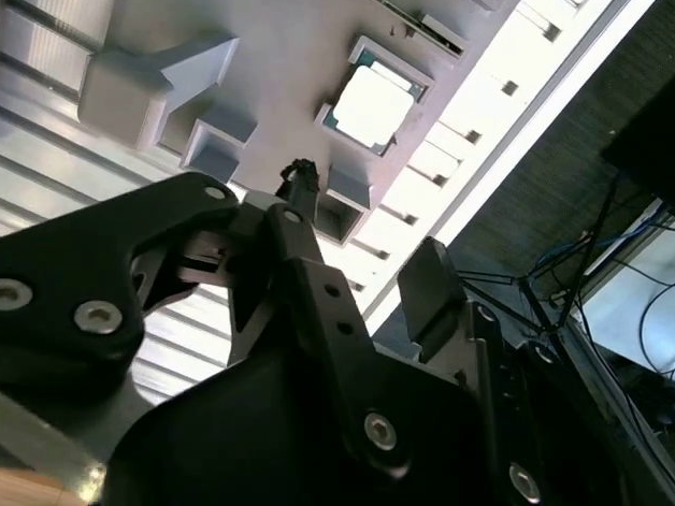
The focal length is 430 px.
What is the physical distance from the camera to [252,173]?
1.057 ft

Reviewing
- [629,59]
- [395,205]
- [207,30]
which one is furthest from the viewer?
[629,59]

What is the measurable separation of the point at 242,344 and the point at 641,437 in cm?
116.9

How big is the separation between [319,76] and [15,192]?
0.267m

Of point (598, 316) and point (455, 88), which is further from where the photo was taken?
point (598, 316)

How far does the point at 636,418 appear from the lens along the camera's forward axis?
981mm

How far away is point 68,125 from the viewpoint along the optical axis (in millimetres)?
313

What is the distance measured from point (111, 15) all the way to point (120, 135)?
0.527 ft

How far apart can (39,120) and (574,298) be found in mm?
1130

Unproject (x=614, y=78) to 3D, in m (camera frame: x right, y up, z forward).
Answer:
(0.696, 0.438, 1.055)

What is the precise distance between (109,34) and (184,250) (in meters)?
0.251

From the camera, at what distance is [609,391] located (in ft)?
3.492

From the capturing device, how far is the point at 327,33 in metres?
0.269

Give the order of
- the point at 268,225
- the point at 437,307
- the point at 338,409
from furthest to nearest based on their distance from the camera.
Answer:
the point at 437,307 > the point at 268,225 > the point at 338,409

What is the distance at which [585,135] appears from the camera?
1140mm

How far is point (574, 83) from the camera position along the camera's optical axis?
0.286 m

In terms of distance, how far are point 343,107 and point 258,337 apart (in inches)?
8.51

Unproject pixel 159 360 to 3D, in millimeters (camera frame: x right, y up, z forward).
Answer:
(-185, -112, 442)

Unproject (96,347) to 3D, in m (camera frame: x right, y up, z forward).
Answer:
(-0.036, -0.014, 0.062)

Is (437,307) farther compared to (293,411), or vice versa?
(437,307)

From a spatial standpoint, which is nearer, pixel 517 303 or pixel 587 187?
pixel 587 187

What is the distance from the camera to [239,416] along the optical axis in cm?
6.5

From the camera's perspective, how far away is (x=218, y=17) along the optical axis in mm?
266
